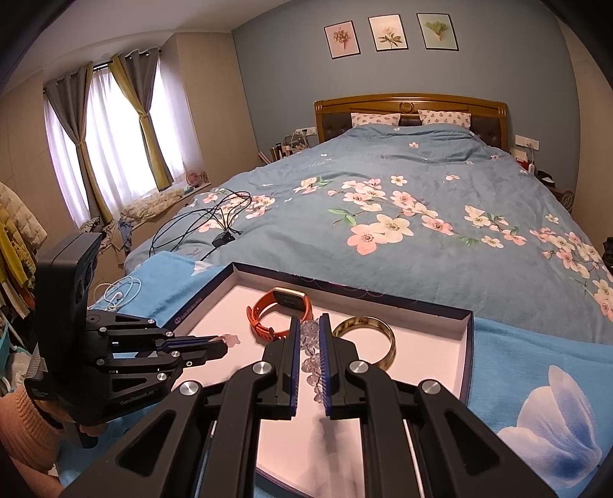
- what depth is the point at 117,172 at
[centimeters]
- 162.2 centimeters.
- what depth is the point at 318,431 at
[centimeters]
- 15.0 centimeters.
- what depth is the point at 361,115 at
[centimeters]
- 169.0 centimeters.
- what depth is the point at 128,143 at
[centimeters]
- 162.4 centimeters.
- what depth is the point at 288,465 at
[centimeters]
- 12.8 centimeters.
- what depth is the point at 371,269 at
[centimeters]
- 40.2 centimeters.
